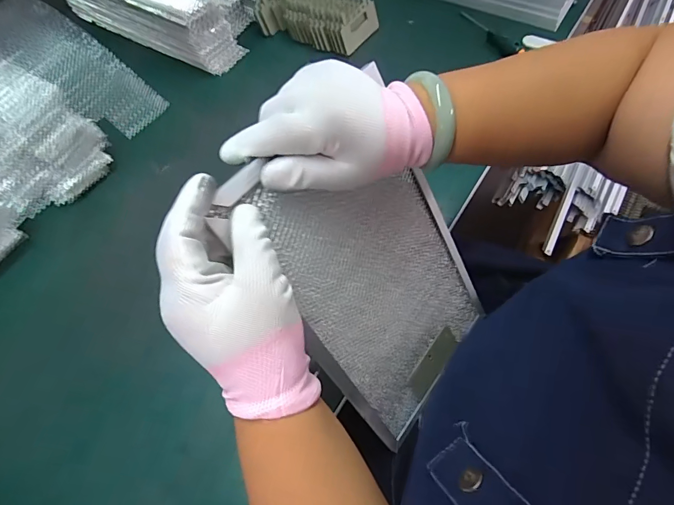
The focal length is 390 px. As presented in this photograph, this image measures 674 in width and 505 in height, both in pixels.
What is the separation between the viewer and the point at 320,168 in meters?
0.26

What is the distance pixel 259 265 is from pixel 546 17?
2.006 feet

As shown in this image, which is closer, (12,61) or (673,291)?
(673,291)

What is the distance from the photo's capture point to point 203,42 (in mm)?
564

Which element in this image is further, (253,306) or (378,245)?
(378,245)

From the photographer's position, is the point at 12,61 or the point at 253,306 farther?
the point at 12,61

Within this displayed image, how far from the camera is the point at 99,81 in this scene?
1.545 ft

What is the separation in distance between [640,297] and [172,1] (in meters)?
0.63

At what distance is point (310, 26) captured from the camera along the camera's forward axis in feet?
1.91

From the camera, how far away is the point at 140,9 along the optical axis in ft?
1.83

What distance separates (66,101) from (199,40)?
0.20 metres

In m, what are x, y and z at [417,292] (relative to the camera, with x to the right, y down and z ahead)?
(0.089, 0.044, 0.416)

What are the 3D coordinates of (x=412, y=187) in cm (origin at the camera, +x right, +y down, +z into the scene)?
(7.7, -6.6, 38.8)

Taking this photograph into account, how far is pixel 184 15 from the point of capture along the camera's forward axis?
1.722 feet

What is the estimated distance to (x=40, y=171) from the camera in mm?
480

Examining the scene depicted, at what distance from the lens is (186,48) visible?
0.58 m

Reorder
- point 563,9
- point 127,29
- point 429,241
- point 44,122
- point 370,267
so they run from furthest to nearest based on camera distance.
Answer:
point 127,29
point 563,9
point 44,122
point 429,241
point 370,267

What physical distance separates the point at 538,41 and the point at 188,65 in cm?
53.2

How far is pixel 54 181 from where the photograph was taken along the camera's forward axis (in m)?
0.49

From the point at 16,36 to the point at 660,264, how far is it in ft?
2.30

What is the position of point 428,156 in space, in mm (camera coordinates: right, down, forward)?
(70, -73, 293)

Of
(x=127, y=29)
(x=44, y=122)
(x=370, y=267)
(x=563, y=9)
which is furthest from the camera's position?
(x=127, y=29)

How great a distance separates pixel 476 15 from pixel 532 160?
41.9 centimetres
